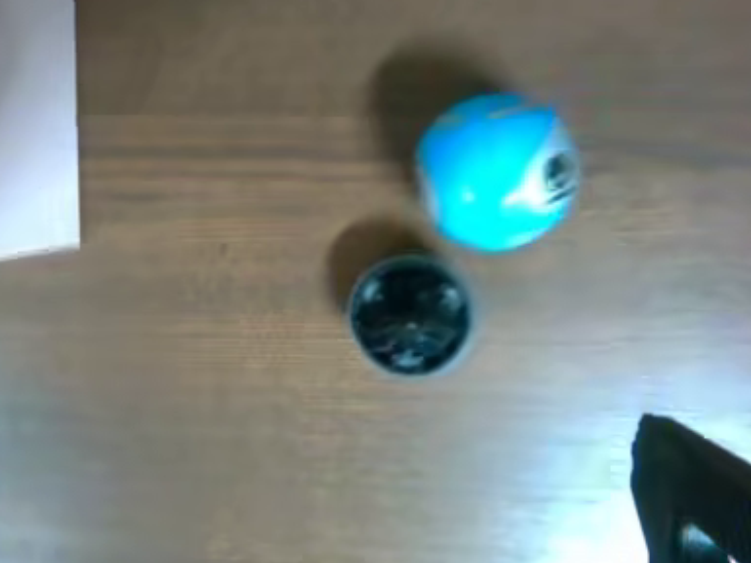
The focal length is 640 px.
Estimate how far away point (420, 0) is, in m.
0.279
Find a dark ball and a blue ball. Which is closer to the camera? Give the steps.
Dark ball: at (410, 314), depth: about 25.9 cm
Blue ball: at (498, 170), depth: about 22.3 cm
Depths: 22.3 < 25.9
Answer: blue ball
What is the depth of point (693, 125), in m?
0.266
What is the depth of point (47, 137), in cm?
27.7
